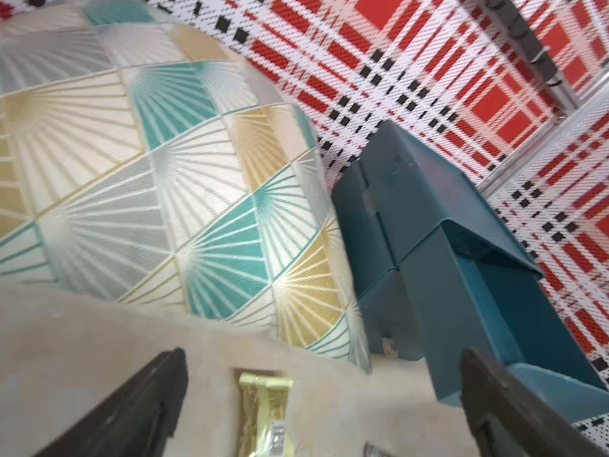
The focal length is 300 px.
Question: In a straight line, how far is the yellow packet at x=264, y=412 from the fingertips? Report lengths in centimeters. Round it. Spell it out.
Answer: twenty-one centimetres

